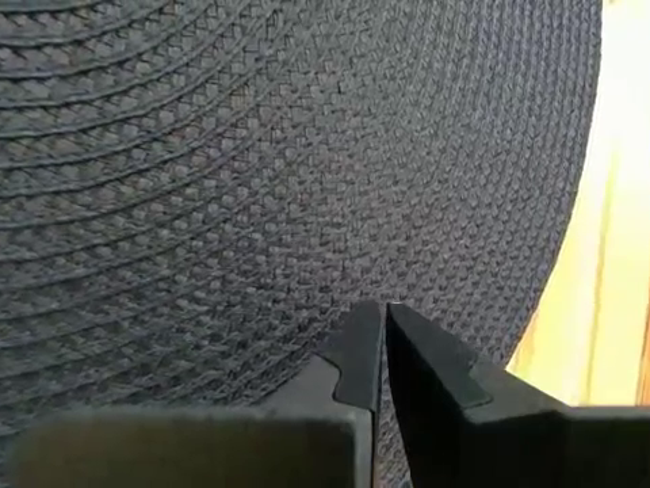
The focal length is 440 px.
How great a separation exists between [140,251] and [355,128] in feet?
0.20

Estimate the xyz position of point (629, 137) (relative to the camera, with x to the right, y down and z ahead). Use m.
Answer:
(0.132, -0.046, 0.183)

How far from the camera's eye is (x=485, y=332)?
0.14m

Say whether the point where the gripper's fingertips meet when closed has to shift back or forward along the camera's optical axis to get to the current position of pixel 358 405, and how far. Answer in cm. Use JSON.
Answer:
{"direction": "back", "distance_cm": 5.0}

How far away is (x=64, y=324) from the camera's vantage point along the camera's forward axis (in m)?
0.09

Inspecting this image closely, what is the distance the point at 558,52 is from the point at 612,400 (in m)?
0.15

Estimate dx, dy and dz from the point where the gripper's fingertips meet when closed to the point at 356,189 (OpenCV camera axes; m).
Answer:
(-0.008, -0.034, 0.007)

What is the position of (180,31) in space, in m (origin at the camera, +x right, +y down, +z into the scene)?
(-0.031, -0.046, 0.097)

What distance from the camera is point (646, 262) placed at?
7.60 inches

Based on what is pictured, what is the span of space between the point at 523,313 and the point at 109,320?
0.12 meters

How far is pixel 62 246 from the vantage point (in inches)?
3.46

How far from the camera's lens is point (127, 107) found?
0.09 meters

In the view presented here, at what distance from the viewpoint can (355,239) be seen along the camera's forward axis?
11.6 centimetres

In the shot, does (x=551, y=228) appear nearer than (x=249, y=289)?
No

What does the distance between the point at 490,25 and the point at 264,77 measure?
7.9cm

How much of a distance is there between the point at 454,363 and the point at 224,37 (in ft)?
0.28

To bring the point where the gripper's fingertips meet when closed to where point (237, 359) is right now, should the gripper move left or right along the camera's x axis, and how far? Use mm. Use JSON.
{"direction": "left", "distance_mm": 37}

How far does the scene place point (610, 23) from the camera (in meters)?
0.17

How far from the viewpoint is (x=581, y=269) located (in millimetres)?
171

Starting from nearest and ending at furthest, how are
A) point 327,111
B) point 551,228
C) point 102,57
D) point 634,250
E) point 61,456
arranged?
point 61,456 < point 102,57 < point 327,111 < point 551,228 < point 634,250

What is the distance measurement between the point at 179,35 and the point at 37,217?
0.156ft

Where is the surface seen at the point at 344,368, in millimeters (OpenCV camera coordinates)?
(3, 20, 69)

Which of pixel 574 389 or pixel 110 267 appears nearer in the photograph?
pixel 110 267

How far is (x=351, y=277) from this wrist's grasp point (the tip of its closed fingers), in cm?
1.6

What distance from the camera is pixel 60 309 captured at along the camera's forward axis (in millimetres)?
88

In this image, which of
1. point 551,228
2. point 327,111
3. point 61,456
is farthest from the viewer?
point 551,228

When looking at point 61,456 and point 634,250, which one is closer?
point 61,456
